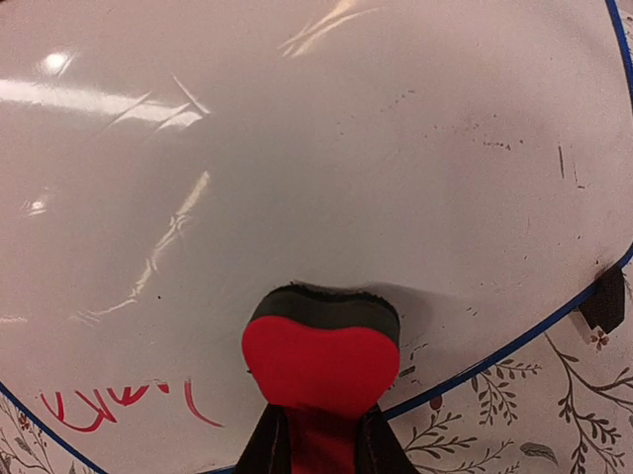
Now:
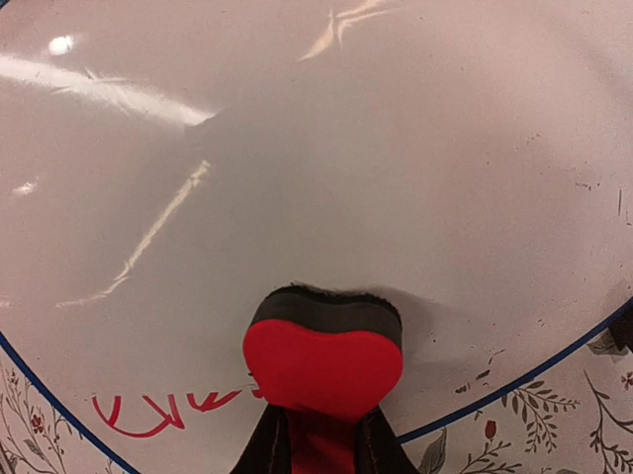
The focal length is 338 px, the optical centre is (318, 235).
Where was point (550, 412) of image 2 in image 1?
[505, 379]
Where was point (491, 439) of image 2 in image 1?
[437, 411]
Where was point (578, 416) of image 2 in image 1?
[541, 382]
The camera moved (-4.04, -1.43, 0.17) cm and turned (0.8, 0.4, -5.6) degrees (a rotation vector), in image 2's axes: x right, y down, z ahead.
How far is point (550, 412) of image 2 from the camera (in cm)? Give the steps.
Same point in image 1: (505, 379)
Lens distortion: too large to triangulate
Depth ≈ 12.9 cm
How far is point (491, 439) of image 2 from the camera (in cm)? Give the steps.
Same point in image 1: (437, 411)
Lens distortion: too large to triangulate
Depth ≈ 13.1 cm
